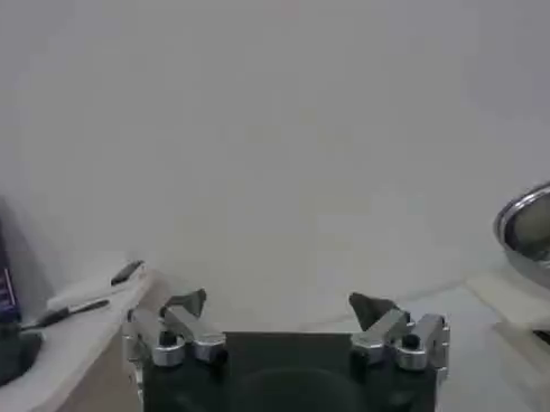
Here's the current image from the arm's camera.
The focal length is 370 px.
The depth of point (401, 127) is 0.632 m.
The estimated depth of point (398, 74) from the camera is 0.615 m.
Along the camera's viewing axis, point (495, 278) is 0.342 m out.
Measured in 3D, the distance from point (99, 84) to point (398, 74) is 0.516 m.
From point (96, 305) to point (164, 181) it is 0.239 m.
